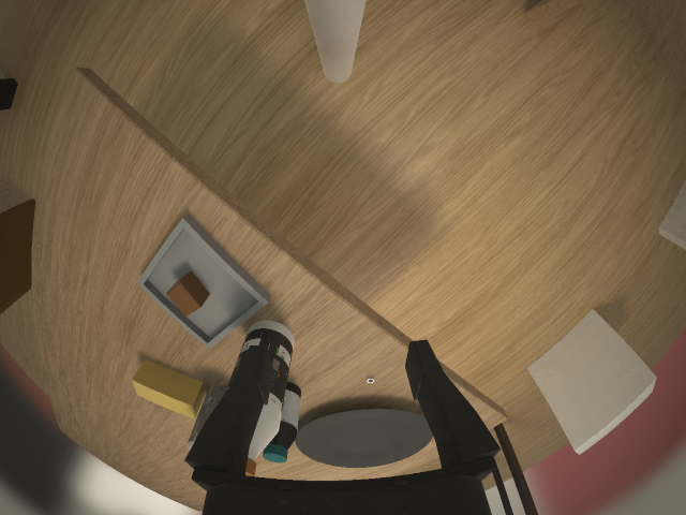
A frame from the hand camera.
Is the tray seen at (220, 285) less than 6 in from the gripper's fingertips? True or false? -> False
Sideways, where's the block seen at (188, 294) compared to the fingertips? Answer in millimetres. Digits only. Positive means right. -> -155
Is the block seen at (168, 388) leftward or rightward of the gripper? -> left
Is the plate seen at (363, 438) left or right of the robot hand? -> right
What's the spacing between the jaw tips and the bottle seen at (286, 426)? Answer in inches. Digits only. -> 9.2
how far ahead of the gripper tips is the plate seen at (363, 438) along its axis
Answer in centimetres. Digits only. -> 13.8
